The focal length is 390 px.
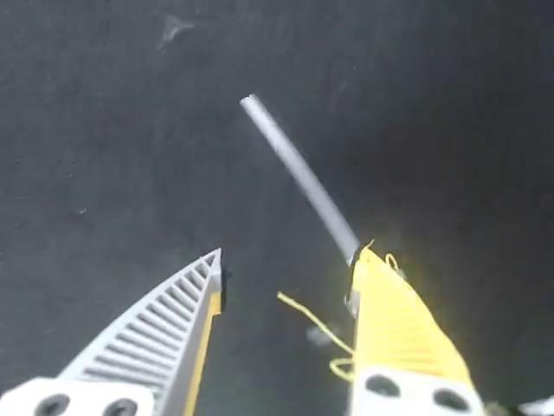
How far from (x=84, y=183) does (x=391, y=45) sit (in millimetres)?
151

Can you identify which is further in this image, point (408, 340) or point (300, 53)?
point (300, 53)

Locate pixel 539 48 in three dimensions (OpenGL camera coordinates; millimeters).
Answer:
(109, 61, -155)

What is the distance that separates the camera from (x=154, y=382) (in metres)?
0.080

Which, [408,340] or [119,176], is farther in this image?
[119,176]

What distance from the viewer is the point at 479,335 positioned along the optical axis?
7.53 inches

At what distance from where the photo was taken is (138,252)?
7.66 inches

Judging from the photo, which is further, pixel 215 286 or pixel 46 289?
pixel 46 289

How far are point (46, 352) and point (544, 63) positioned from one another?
0.890 feet

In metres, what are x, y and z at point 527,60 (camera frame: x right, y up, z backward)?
(0.105, 0.056, -0.157)

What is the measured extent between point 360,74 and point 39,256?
178 mm

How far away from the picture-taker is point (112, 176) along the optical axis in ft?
0.612

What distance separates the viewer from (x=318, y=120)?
0.557ft

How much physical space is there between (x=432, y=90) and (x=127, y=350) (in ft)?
0.487

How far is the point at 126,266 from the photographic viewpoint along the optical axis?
0.197m

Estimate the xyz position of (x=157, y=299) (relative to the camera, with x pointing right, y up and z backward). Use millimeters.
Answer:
(-29, -26, -105)

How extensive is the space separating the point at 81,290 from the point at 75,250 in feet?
0.069

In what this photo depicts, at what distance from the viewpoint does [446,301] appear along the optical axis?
0.189 m

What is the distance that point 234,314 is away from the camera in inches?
7.82

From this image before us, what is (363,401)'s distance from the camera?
7.2 cm

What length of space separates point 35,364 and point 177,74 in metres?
0.173
